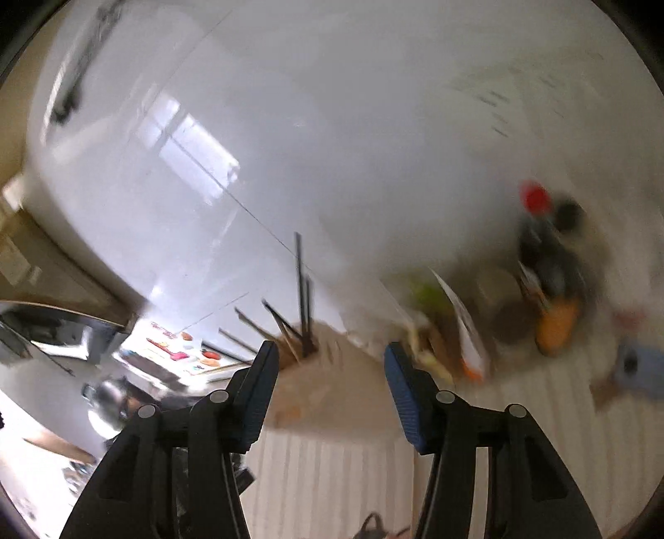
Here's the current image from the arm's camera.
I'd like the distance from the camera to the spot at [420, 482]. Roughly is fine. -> 0.23 m.
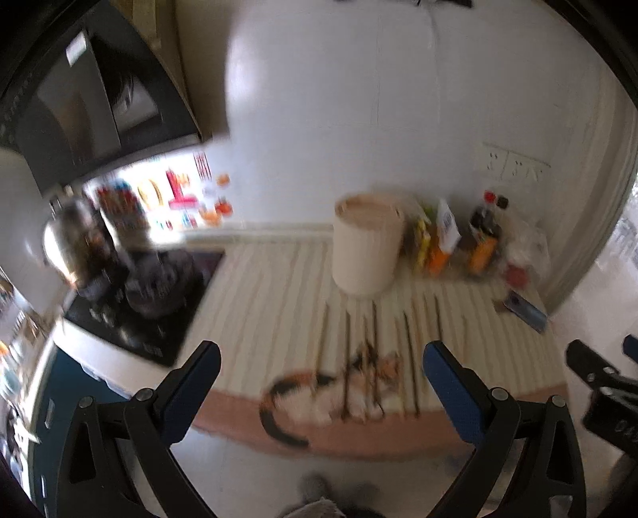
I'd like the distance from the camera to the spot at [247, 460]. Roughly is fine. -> 0.31 m.
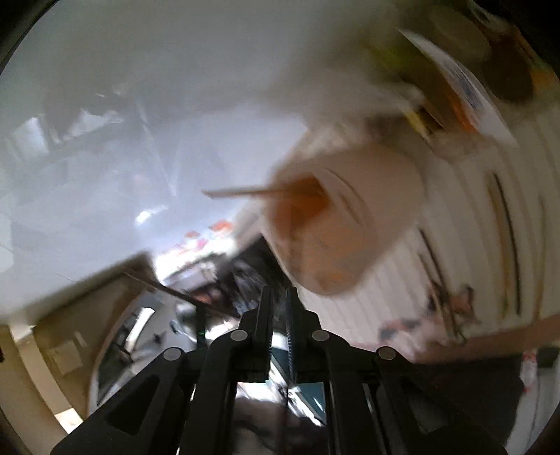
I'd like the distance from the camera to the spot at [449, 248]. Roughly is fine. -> 0.23 m.
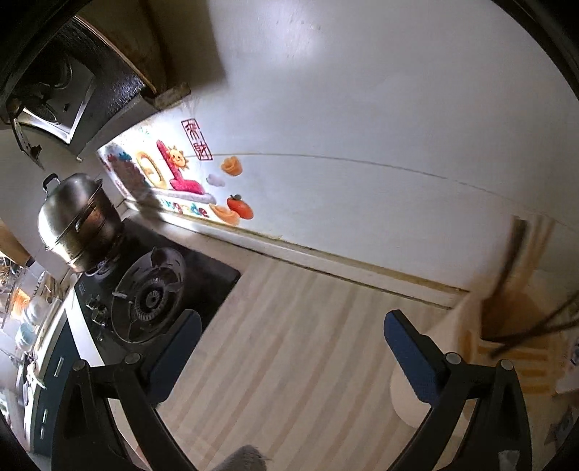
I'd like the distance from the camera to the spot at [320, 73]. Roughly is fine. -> 0.15 m.
